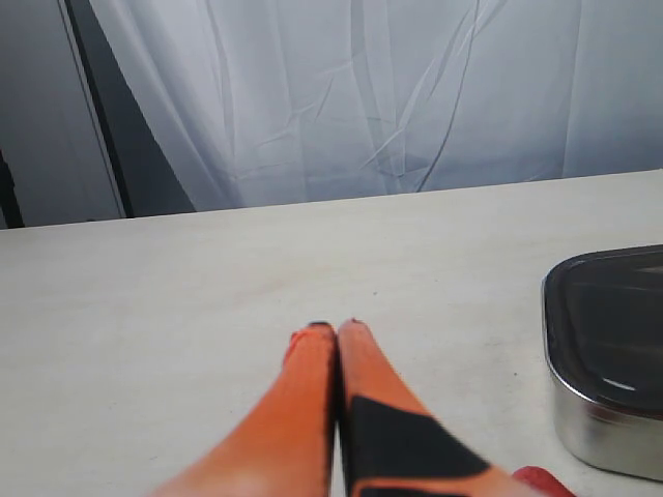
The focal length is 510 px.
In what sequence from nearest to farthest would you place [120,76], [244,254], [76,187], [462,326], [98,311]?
[462,326]
[98,311]
[244,254]
[120,76]
[76,187]

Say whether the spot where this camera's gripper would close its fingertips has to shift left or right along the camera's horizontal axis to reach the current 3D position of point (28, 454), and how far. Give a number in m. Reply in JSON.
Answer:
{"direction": "left", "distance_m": 0.210}

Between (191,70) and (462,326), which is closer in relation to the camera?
(462,326)

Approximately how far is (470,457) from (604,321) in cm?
31.8

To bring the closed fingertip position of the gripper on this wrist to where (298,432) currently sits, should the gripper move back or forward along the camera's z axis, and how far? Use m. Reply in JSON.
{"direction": "back", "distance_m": 0.046}

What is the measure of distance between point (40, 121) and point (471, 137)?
645 millimetres

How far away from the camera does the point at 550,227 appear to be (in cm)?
59.5

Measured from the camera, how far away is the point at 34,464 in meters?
0.347

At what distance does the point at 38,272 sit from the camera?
58.4cm

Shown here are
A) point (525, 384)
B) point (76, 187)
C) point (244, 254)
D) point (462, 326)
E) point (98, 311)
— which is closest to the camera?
point (525, 384)

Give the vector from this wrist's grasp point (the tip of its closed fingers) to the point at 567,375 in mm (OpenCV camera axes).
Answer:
(135, 55, 178)

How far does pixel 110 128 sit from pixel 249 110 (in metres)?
0.231

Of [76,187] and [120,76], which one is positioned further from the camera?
[76,187]

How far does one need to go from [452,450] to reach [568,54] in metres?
0.751

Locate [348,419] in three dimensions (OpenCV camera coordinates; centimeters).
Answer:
(0.3, 3.3, 8.6)

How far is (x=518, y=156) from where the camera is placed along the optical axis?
76.4 cm

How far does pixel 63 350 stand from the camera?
45.4 centimetres

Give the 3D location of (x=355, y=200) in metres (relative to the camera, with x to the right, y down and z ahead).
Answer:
(0.035, -0.034, 0.691)

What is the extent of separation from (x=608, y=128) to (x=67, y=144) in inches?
31.81

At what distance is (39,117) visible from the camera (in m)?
0.774

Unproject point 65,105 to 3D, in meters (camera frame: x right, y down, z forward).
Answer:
(-0.394, -0.179, 0.768)

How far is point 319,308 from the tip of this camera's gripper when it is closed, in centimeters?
36.2

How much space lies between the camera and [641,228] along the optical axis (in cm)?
58.1

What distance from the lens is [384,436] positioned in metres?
0.072

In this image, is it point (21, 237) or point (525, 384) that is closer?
point (525, 384)

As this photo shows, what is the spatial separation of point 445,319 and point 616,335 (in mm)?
151

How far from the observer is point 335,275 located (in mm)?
525
